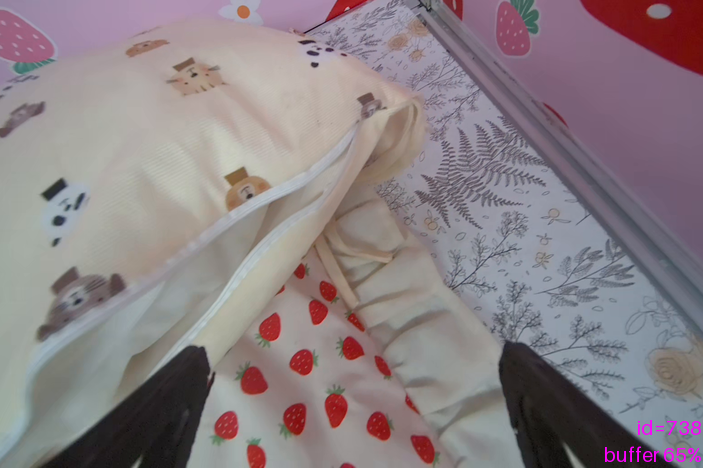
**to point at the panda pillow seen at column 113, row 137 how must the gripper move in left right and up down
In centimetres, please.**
13.8 cm to the left and 3.8 cm up

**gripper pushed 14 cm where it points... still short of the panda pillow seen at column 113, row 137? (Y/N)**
N

